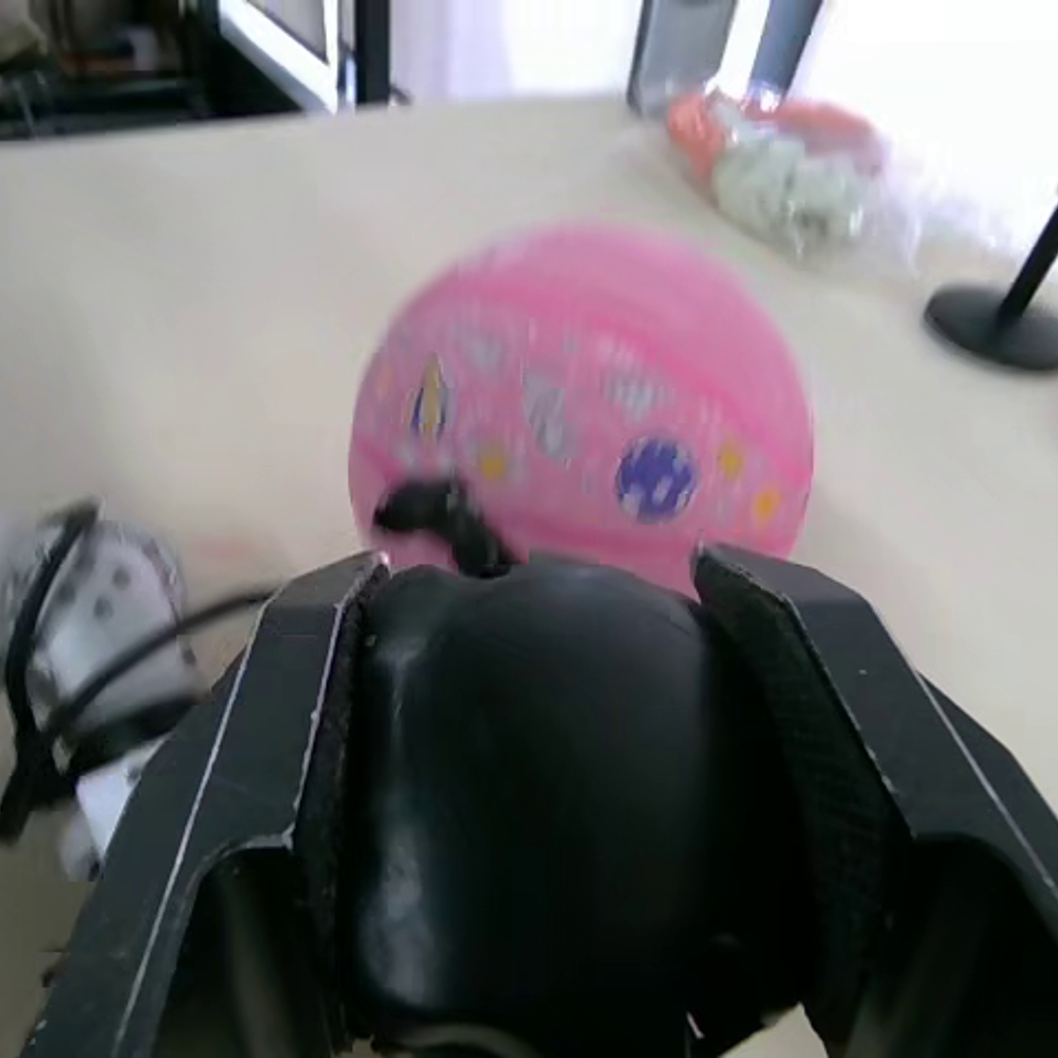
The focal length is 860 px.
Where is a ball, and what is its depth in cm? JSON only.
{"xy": [602, 384], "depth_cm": 26.8}
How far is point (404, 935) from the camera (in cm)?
6.3
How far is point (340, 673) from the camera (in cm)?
7.2
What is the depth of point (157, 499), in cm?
42.6
